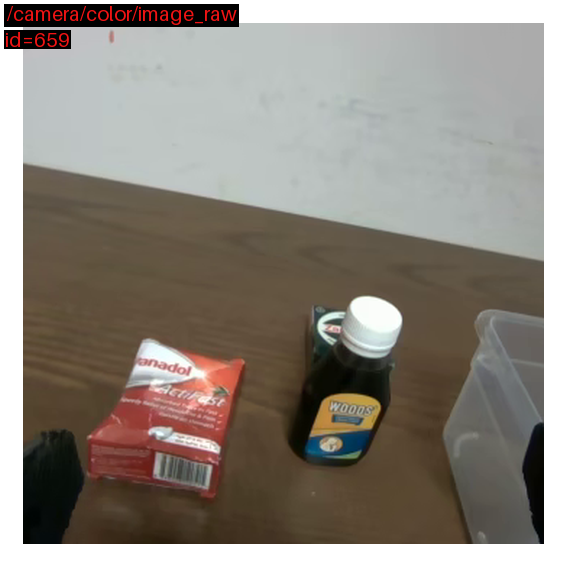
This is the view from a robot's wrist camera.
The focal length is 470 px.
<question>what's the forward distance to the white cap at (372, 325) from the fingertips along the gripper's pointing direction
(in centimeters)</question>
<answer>13.9</answer>
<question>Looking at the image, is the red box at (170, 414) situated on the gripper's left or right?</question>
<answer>left</answer>
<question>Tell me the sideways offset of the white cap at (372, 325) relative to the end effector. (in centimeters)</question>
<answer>right 4.3</answer>
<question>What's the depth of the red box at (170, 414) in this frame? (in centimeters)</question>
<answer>25.7</answer>
